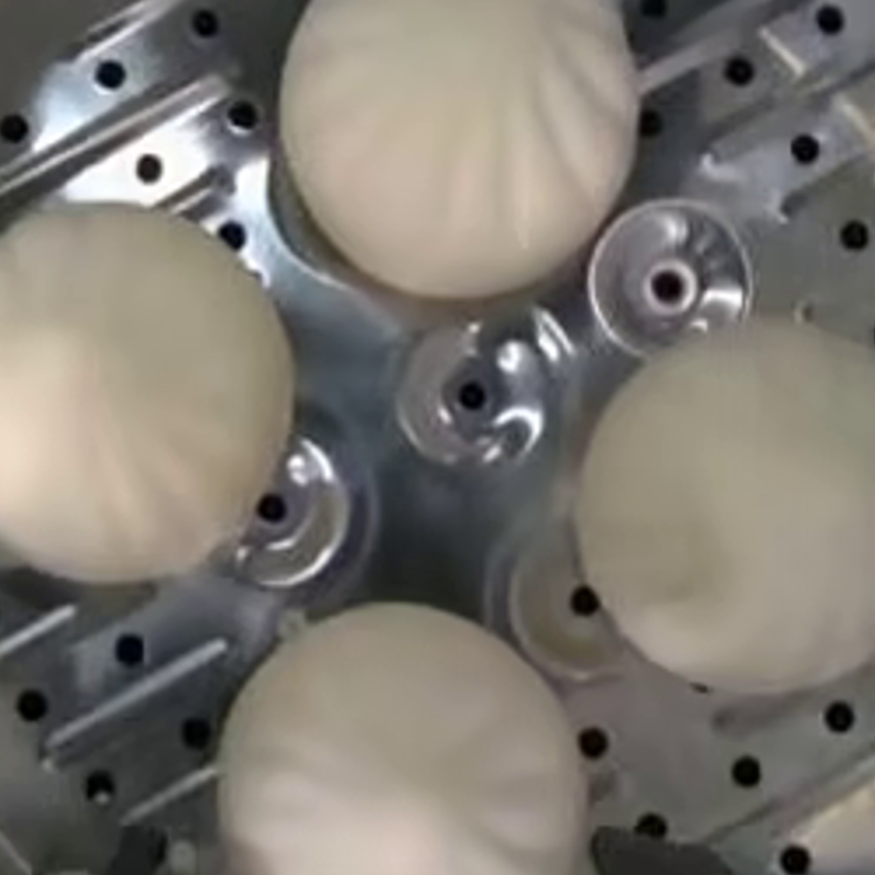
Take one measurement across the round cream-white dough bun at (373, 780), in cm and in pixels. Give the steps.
Physical size ≈ 7.5 cm
Edge pixels: (222, 780), (582, 780)
Size in the image = 582 - 222 = 360 px
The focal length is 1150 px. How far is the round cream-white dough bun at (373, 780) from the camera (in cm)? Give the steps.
Distance from the camera = focal length * physical size / size in the image = 1150 * 7.5 / 360 = 24.0 cm
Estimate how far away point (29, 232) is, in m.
0.22
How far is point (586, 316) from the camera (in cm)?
25.5
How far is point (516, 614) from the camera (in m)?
0.26
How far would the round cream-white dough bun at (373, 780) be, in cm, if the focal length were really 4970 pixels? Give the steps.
Distance from the camera = focal length * physical size / size in the image = 4970 * 7.5 / 360 = 103.5 cm
